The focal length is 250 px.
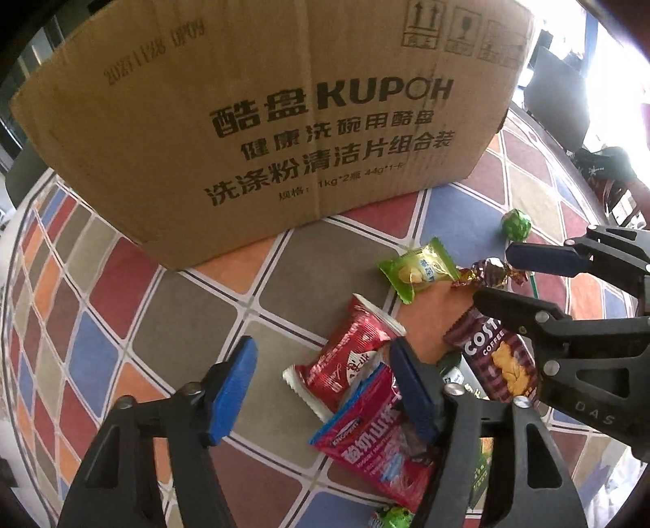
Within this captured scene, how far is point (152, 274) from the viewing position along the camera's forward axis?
0.487 ft

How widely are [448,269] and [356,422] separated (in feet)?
0.313

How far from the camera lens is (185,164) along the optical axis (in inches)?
3.02

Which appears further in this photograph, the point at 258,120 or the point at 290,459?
the point at 290,459

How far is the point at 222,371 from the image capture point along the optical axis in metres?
0.082

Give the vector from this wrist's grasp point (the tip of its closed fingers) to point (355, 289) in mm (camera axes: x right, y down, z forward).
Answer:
(19, -27, 9)

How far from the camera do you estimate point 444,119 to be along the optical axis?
0.095 metres

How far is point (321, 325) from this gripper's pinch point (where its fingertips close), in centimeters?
0.9

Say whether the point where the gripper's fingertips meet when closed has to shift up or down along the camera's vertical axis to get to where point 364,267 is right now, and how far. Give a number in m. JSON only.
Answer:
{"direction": "up", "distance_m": 0.040}

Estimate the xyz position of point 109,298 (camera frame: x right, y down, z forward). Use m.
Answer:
(-0.168, 0.018, 0.144)

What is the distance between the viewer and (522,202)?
160mm

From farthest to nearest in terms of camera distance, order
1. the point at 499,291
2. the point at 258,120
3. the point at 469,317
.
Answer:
1. the point at 469,317
2. the point at 499,291
3. the point at 258,120

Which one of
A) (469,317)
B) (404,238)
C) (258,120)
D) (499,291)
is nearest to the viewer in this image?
(258,120)

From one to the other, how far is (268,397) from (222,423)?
5.8cm

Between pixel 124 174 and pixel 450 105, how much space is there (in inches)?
5.62

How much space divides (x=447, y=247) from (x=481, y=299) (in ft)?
0.151

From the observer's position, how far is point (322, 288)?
141 mm

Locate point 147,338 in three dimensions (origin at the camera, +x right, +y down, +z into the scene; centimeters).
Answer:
(-11.6, 4.1, 13.3)

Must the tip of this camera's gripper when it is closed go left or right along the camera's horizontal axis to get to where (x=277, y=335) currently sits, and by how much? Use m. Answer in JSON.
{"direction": "left", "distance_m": 0.024}

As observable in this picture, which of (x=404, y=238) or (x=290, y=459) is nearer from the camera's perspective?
(x=290, y=459)

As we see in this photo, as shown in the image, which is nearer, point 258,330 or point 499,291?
point 499,291

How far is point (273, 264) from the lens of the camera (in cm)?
14.7

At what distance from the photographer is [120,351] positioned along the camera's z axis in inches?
5.11

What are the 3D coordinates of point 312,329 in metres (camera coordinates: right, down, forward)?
(-0.005, 0.029, 0.133)

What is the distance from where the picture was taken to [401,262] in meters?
0.132

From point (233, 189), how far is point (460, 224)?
145 mm

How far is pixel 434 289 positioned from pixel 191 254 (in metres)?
0.144
